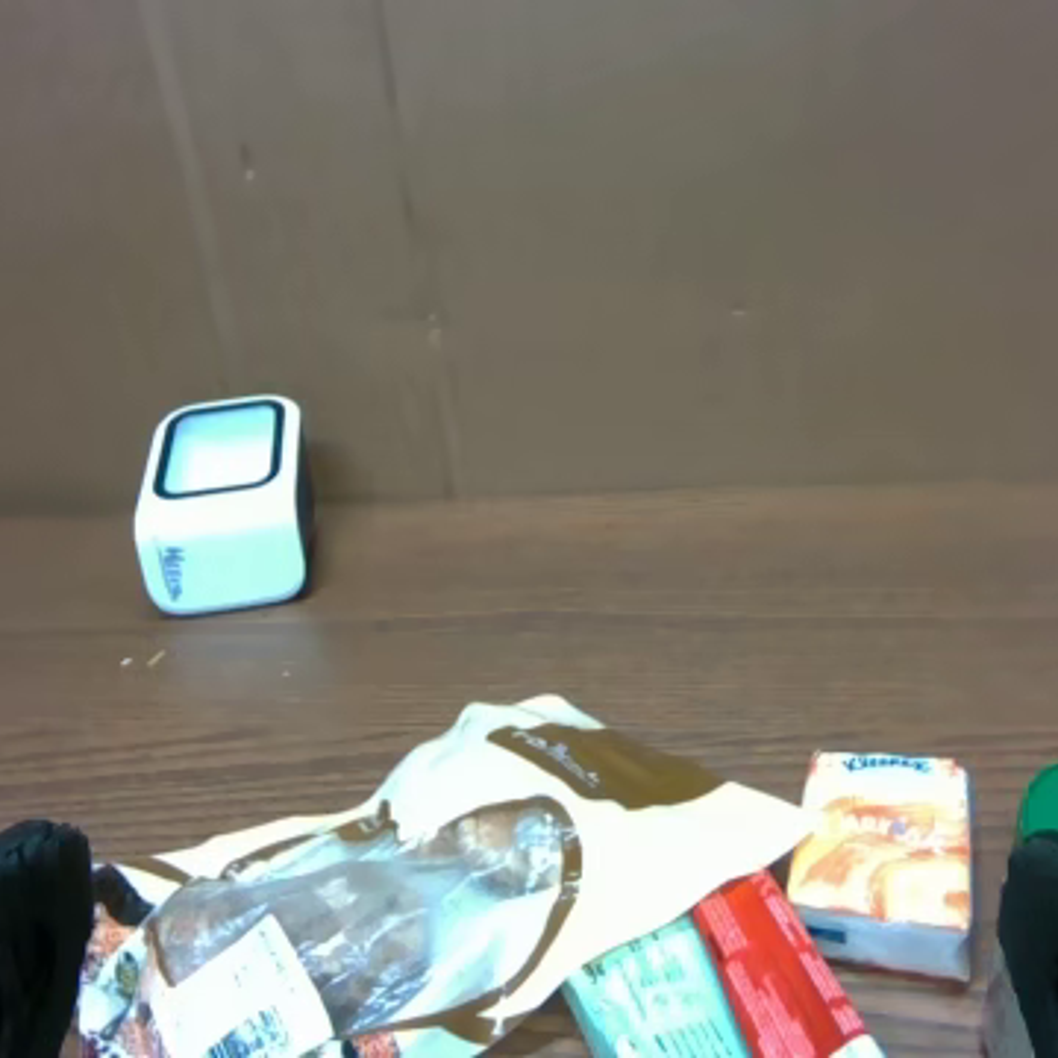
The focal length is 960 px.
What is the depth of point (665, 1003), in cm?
26.4
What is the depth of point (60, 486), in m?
0.702
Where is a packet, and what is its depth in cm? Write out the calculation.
Pixel: (883, 862)
Edge pixels: (793, 861), (969, 870)
Span in the image = sqrt((969 - 793)^2 + (870 - 861)^2) = 176 px
Physical span: about 5.2 cm
Distance = focal length * physical span / span in the image = 960 * 5.2 / 176 = 28.4 cm
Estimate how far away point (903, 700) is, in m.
0.405
